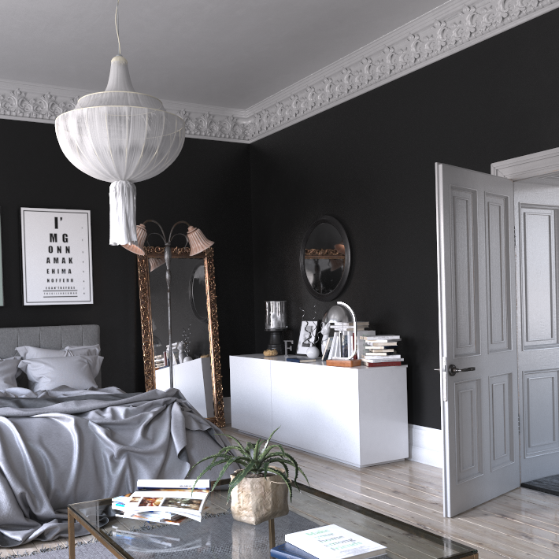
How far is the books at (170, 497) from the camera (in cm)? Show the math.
Endpoints: (127, 500), (205, 501)
Actual size ≈ 33.3 cm
Size in the image = √((205 - 127)² + (501 - 500)²) = 78 px
Focal length ≈ 700 px
Distance = focal length · actual size / size in the image = 700 · 33.3 / 78 = 298.8 cm
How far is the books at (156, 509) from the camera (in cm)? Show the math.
Endpoints: (111, 508), (200, 511)
Actual size ≈ 38.0 cm
Size in the image = √((200 - 111)² + (511 - 508)²) = 89 px
Distance = focal length · actual size / size in the image = 700 · 38.0 / 89 = 298.9 cm
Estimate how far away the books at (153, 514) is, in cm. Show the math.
Endpoints: (116, 513), (201, 514)
Actual size ≈ 36.4 cm
Size in the image = √((201 - 116)² + (514 - 513)²) = 85 px
Distance = focal length · actual size / size in the image = 700 · 36.4 / 85 = 299.8 cm
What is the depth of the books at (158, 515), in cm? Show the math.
Endpoints: (116, 510), (200, 521)
Actual size ≈ 36.2 cm
Size in the image = √((200 - 116)² + (521 - 510)²) = 85 px
Distance = focal length · actual size / size in the image = 700 · 36.2 / 85 = 298.1 cm
